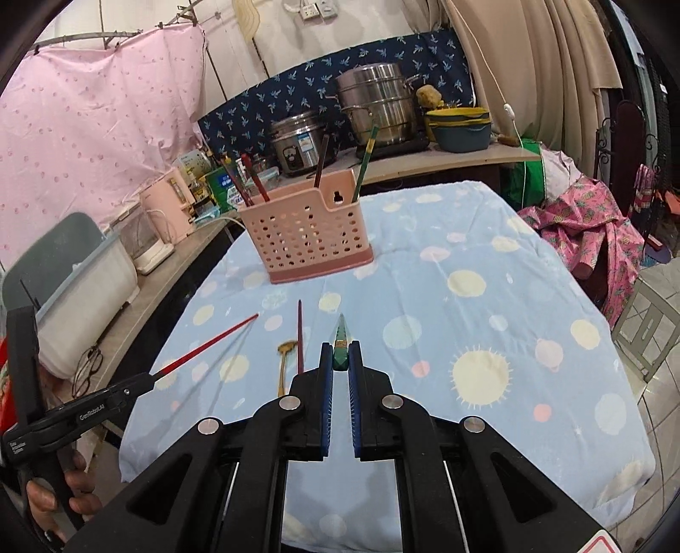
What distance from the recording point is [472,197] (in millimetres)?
517

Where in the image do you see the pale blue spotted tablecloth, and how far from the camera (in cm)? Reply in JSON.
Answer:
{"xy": [489, 332], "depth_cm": 25.6}

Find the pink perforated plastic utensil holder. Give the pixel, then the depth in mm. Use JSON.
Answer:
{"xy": [310, 232], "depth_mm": 392}

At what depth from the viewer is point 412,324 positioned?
0.301 m

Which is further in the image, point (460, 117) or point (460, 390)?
point (460, 117)

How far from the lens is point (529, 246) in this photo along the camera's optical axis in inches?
13.39

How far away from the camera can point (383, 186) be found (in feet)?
2.585

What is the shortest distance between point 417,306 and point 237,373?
0.819 ft

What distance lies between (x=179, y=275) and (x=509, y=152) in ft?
3.464

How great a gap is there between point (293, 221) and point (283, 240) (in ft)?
0.139

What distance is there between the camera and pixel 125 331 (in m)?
0.419

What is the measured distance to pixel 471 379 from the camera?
225 mm

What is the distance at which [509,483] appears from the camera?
0.143 ft

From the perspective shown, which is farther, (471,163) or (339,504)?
(471,163)

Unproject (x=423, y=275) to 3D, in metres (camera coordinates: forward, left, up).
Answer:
(0.360, -0.116, 0.015)

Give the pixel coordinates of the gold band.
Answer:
(341, 342)

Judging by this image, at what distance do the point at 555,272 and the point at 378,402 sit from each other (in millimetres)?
358

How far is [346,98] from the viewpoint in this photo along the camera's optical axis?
0.789 meters

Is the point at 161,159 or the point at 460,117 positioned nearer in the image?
the point at 460,117

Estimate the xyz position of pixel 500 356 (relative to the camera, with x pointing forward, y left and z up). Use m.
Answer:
(0.230, -0.163, -0.073)
